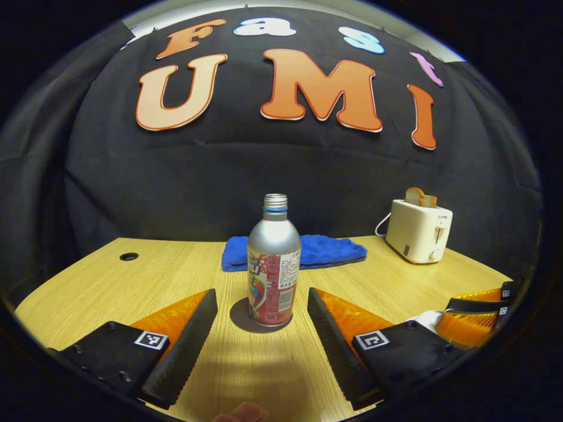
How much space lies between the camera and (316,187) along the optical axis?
541 millimetres

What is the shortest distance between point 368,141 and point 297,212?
34.3 centimetres

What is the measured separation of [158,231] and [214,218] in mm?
198

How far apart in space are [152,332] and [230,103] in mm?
552

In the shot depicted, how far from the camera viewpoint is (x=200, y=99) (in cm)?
39.8

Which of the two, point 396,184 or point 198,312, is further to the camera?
point 396,184

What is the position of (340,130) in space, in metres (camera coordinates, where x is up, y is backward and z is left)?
(0.266, -0.491, -0.180)

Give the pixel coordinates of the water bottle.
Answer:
(274, 264)

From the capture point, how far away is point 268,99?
432 millimetres

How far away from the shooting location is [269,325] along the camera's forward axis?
212mm

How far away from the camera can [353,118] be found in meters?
0.48

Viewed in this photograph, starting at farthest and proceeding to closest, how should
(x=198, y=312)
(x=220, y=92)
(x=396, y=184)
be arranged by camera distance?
1. (x=396, y=184)
2. (x=220, y=92)
3. (x=198, y=312)

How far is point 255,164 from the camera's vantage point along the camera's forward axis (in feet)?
1.61

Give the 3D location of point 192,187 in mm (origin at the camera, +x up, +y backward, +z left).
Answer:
(76, -481, 248)

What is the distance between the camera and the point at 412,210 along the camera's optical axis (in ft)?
1.46

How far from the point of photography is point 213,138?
448 millimetres

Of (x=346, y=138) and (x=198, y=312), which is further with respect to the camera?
(x=346, y=138)

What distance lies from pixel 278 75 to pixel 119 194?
2.106 feet
